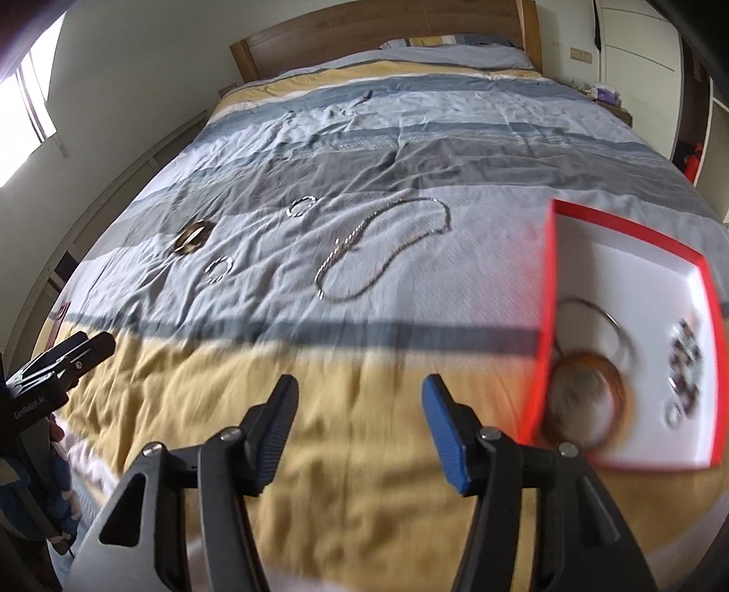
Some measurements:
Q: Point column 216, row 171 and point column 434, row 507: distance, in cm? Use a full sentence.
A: The distance separating point column 216, row 171 and point column 434, row 507 is roughly 70.7 cm.
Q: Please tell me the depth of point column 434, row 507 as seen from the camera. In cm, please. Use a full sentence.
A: The distance between the lens and point column 434, row 507 is 13.1 cm.
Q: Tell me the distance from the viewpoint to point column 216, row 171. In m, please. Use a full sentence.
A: Point column 216, row 171 lies at roughly 0.538 m from the camera.
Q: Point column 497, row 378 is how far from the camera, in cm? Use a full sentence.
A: The depth of point column 497, row 378 is 16.8 cm.
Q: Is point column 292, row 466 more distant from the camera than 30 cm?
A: No
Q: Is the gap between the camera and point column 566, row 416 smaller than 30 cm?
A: Yes
